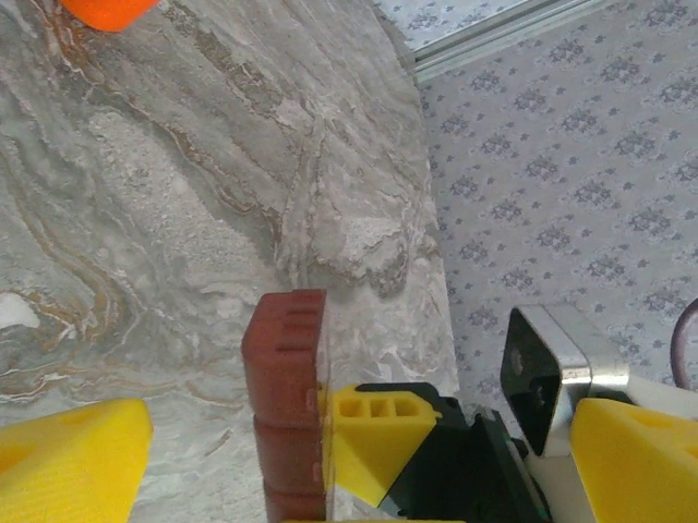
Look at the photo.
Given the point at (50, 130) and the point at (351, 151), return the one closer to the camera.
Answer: The point at (50, 130) is closest.
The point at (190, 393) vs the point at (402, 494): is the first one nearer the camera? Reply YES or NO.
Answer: NO
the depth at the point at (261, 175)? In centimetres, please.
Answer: It's about 36.4 cm away.
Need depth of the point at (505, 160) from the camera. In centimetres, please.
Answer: 71.7 cm.
